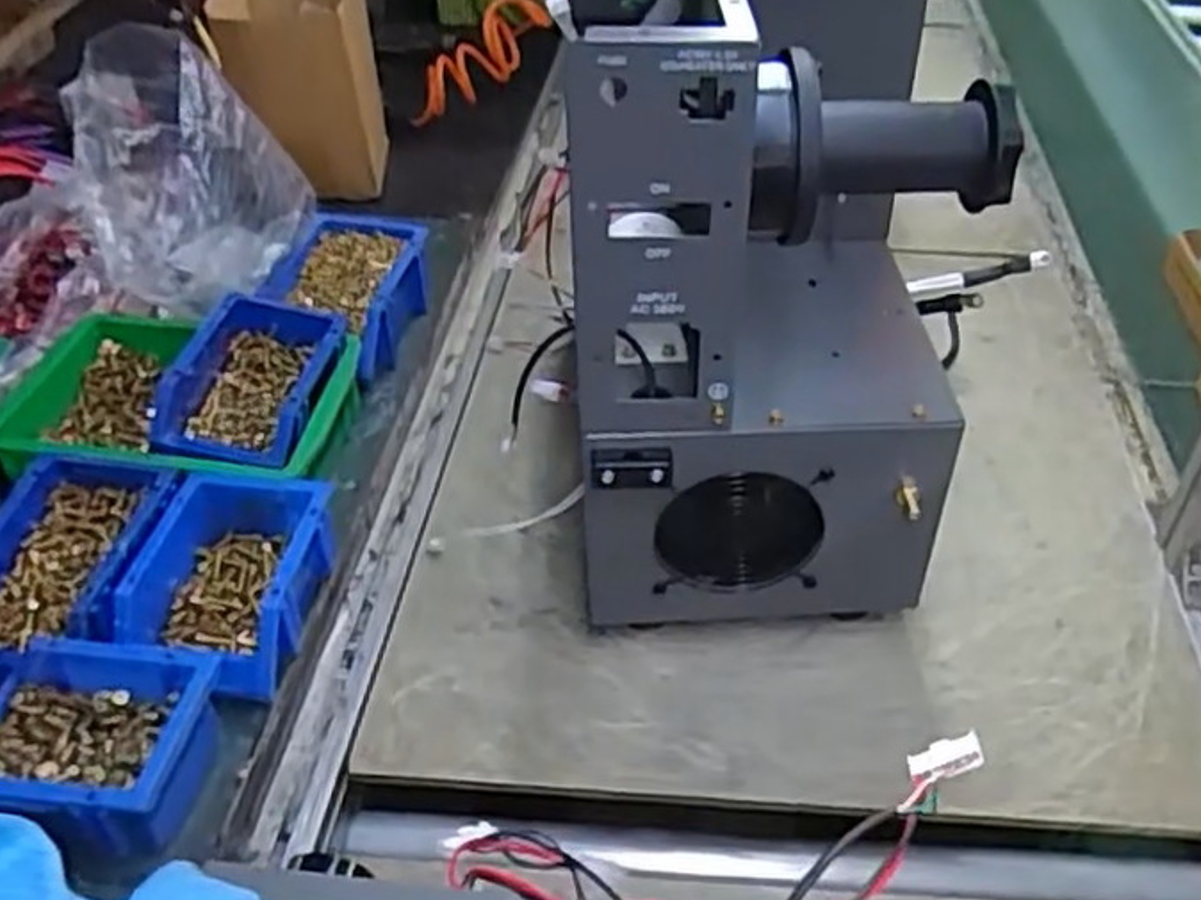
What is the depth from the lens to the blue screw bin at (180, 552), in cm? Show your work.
Opposite edges: (323, 483), (218, 693)
True size across the line of sight ≈ 16.2 cm
Size in the image = √((323 - 218)² + (693 - 483)²) = 235 px
Focal length ≈ 1090 px
Depth = focal length · true size / size in the image = 1090 · 16.2 / 235 = 75.1 cm
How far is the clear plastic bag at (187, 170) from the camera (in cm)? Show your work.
Opposite edges: (84, 47), (269, 272)
True size across the line of sight ≈ 23.8 cm
Size in the image = √((269 - 84)² + (272 - 47)²) = 291 px
Depth = focal length · true size / size in the image = 1090 · 23.8 / 291 = 89.1 cm
